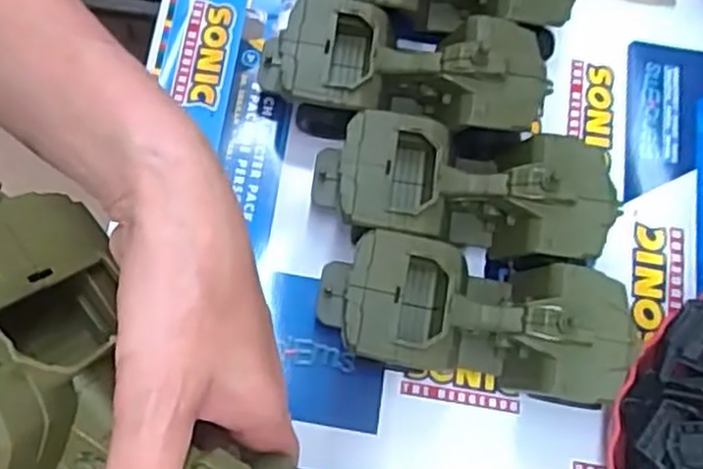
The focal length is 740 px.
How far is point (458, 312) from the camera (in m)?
0.431
